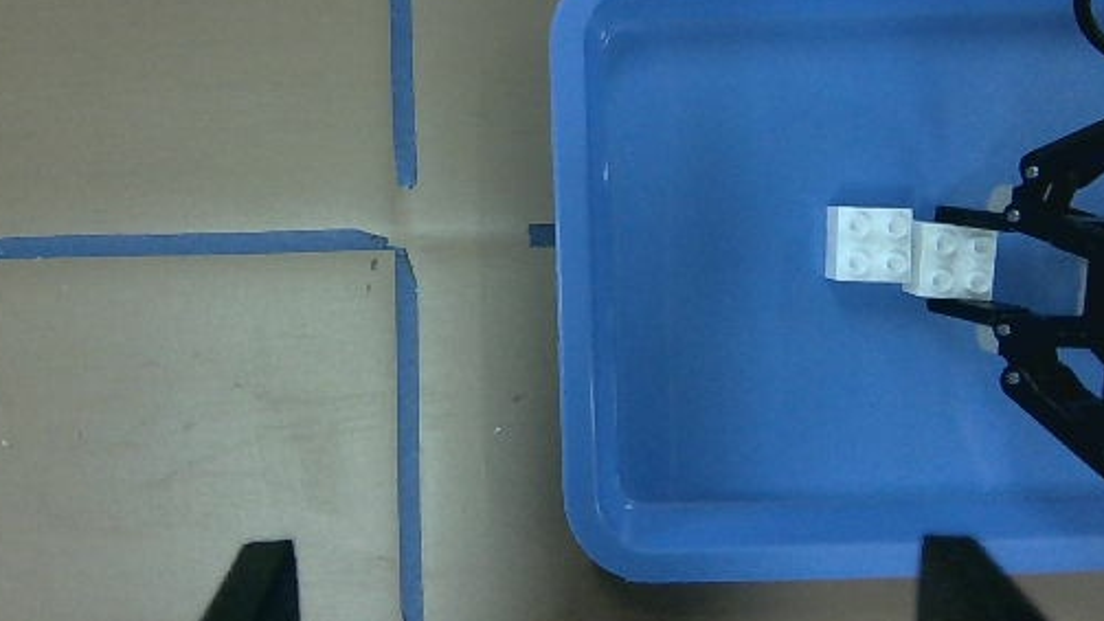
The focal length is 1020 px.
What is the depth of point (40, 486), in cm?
46.6
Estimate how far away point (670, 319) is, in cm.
45.9
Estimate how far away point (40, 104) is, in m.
0.47
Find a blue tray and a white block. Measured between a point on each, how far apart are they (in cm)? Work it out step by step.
Blue tray: at (775, 422), depth ≈ 45.7 cm
White block: at (868, 235), depth ≈ 43.9 cm
Difference across the image ≈ 9.2 cm
Depth difference = 45.7 − 43.9 = 1.8 cm
Distance = √(difference across the image² + depth difference²) = √(9.2² + 1.8²) = 9.4 cm
